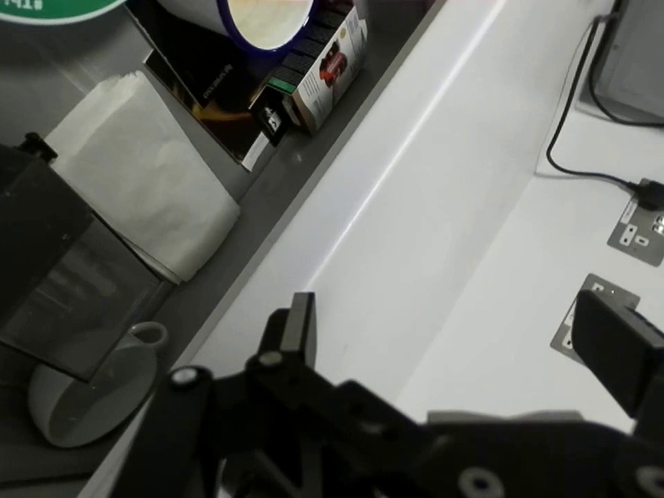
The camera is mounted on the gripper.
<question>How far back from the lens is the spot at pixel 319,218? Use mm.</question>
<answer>It's about 284 mm away.</answer>
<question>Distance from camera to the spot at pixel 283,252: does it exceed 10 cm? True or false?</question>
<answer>True.</answer>
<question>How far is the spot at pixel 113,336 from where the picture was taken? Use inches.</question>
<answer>Close to 13.4 in.</answer>
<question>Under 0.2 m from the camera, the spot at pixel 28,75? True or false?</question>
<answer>False.</answer>
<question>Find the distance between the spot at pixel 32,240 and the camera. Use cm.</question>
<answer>Around 25.4 cm.</answer>
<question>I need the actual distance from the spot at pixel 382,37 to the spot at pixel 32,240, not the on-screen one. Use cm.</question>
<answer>roughly 41.9 cm</answer>
